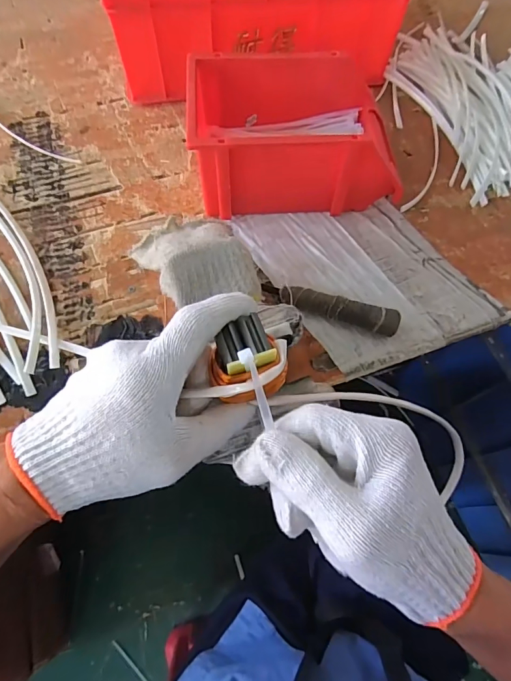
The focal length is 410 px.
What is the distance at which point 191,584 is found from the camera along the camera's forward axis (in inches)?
39.88

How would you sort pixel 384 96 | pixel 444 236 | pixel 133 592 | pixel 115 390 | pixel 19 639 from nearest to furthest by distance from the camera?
pixel 115 390, pixel 444 236, pixel 384 96, pixel 19 639, pixel 133 592

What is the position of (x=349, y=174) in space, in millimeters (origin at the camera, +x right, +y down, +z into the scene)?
(106, -187, 461)

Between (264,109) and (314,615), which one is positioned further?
(264,109)

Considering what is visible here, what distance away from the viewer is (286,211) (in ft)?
1.731

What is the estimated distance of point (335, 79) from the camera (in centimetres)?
51.8

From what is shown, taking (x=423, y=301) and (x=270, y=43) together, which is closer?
(x=423, y=301)

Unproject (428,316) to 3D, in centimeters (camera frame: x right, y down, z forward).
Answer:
(19.7, -2.8, 46.8)

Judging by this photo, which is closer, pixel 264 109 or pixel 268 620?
pixel 268 620

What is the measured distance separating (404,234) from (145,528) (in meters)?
0.946

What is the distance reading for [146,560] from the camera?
1.028 metres

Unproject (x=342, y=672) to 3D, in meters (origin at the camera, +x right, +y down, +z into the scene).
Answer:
(0.086, 0.329, 0.407)

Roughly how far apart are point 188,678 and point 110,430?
0.380m

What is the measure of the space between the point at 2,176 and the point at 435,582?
2.088 ft

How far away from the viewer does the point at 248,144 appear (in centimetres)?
42.8

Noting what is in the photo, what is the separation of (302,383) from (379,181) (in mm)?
300

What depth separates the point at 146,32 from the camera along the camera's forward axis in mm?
524

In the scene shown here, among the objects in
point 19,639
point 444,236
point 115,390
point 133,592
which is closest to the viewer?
point 115,390

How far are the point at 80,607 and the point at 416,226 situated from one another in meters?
1.089

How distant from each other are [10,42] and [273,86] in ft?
1.558

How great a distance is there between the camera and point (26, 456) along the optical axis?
22.4cm

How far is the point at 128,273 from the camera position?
0.484 metres

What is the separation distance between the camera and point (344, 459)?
222 mm
